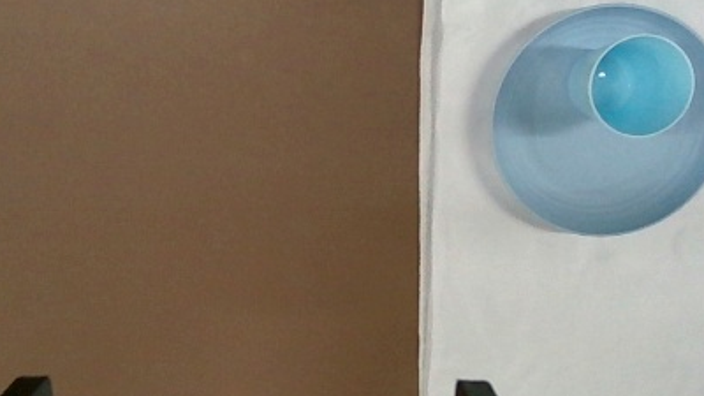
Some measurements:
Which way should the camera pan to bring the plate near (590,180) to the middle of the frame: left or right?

Right

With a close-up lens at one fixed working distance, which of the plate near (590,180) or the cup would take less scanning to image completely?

The cup

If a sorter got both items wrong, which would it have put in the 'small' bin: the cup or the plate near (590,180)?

The plate

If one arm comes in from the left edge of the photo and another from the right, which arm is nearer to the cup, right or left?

Right

